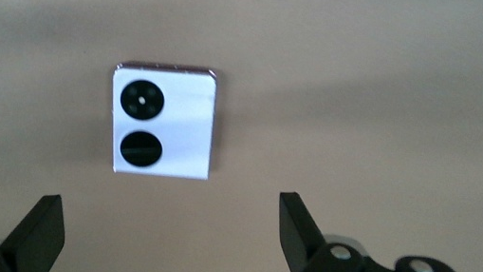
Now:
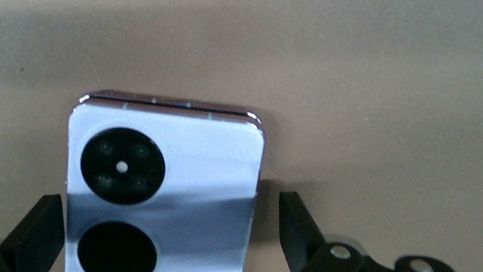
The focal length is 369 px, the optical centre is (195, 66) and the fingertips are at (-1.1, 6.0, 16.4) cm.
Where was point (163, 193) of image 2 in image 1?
[163, 114]
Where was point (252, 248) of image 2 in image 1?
[216, 148]
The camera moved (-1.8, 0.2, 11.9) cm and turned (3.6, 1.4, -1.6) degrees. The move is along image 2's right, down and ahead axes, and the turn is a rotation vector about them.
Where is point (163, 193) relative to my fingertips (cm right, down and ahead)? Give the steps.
Match in image 1: (163, 114)
Lens distortion: small
Corrected for the turn = (163, 114) rotated by (-3.6, -1.4, 1.6) degrees = (152, 137)
Disparity in y = 137 − 193 = -56 px
Pixels from centre = 137 − 66 = 71 px
Depth = (focal length × move down − pixels from centre × move ahead) ÷ disparity = (369 × 0.2 − 71 × 11.9) ÷ (-56) = (73.8 − 844.9) ÷ (-56) = -771.1 ÷ (-56) = 13.8 cm
Right of the camera = (x − centre x) × depth ÷ focal length = (163 − 195) × 13.8 ÷ 369 = -1.2 cm
Down from the camera = (y − centre y) × depth ÷ focal length = (193 − 66) × 13.8 ÷ 369 = 4.7 cm
From the fingertips = (right, down, depth) − fingertips = (-1.2, 4.7, 13.8) − (-1.1, 6.0, 16.4) = (-0.1, -1.3, -2.6) cm
Between the fingers? maybe
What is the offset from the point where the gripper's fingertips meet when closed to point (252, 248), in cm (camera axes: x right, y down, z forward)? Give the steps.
Match in image 1: (216, 148)
Lens distortion: small
Corrected for the turn = (216, 148) rotated by (-3.6, -1.4, 1.6) degrees = (205, 173)
Disparity in y = 173 − 248 = -75 px
Pixels from centre = 173 − 66 = 107 px
Depth = (focal length × move down − pixels from centre × move ahead) ÷ disparity = (369 × 0.2 − 107 × 11.9) ÷ (-75) = (73.8 − 1273.3) ÷ (-75) = -1199.5 ÷ (-75) = 16.0 cm
Right of the camera = (x − centre x) × depth ÷ focal length = (252 − 195) × 16.0 ÷ 369 = 2.5 cm
Down from the camera = (y − centre y) × depth ÷ focal length = (248 − 66) × 16.0 ÷ 369 = 7.9 cm
From the fingertips = (right, down, depth) − fingertips = (2.5, 7.9, 16.0) − (-1.1, 6.0, 16.4) = (3.6, 1.9, -0.4) cm
Between the fingers? no
